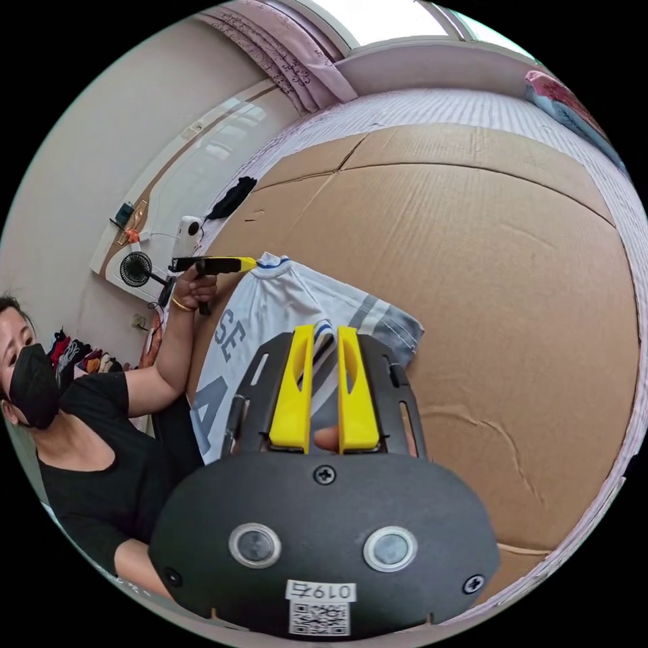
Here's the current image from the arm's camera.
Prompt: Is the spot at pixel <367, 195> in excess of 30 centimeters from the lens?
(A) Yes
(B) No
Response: A

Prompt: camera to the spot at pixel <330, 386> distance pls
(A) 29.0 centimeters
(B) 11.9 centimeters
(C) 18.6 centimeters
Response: A

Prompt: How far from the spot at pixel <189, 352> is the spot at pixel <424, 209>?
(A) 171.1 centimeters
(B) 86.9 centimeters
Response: B

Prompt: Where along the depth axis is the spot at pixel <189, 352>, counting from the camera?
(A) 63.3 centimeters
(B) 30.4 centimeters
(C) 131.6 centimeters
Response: A

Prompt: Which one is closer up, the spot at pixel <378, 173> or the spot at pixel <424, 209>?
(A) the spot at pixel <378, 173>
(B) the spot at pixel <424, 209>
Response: B

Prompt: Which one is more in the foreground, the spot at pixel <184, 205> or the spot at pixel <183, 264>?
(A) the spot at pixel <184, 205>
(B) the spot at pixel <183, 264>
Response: B

